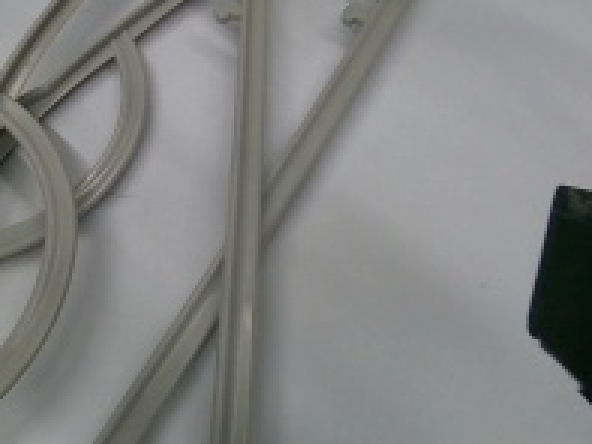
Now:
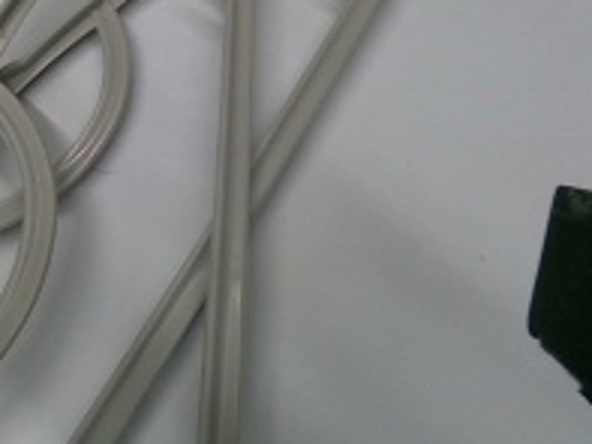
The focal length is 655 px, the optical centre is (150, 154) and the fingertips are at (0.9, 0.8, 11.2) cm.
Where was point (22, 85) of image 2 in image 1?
[43, 111]
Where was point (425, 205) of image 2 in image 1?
[430, 232]
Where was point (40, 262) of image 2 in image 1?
[61, 281]
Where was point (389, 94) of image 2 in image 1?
[395, 125]
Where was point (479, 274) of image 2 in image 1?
[481, 300]
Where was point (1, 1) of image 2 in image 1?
[26, 29]
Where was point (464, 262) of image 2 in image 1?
[467, 287]
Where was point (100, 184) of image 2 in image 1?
[118, 207]
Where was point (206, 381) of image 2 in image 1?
[218, 399]
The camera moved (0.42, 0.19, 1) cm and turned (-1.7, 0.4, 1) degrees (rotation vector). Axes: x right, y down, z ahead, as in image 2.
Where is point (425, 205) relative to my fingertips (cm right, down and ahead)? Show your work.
In image 1: (430, 232)
Lens distortion: small
Corrected for the turn = (430, 232) rotated by (1.7, -0.4, -1) degrees = (425, 207)
Shift in y = 207 - 205 = 2 px, too small to triangulate
Depth by eye: about 20.7 cm
Right of the camera = (x - centre x) * depth / focal length = (425 - 150) * 20.7 / 655 = 8.7 cm
Down from the camera = (y - centre y) * depth / focal length = (205 - 154) * 20.7 / 655 = 1.6 cm
Offset = (right, down, depth) - fingertips = (8.7, 1.6, 20.7) - (0.9, 0.8, 11.2) = (7.8, 0.8, 9.5) cm
Between the fingers? no
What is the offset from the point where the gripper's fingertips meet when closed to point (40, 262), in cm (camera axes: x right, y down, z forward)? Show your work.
In image 1: (61, 281)
Lens distortion: small
Corrected for the turn = (61, 281) rotated by (1.7, -0.4, -1) degrees = (59, 263)
Shift in x = 59 - 40 = 19 px
Pixels from centre = 59 - 150 = -91 px
Depth = (focal length * move right - pixels from centre * move ahead) / shift = (655 * 0.42 - (-91) * 1) / 19 = (275.1 - (-91)) / 19 = 366.1 / 19 = 19.3 cm
Right of the camera = (x - centre x) * depth / focal length = (40 - 150) * 19.3 / 655 = -3.2 cm
Down from the camera = (y - centre y) * depth / focal length = (262 - 154) * 19.3 / 655 = 3.2 cm
Offset = (right, down, depth) - fingertips = (-3.2, 3.2, 19.3) - (0.9, 0.8, 11.2) = (-4.1, 2.4, 8.1) cm
Between the fingers? no
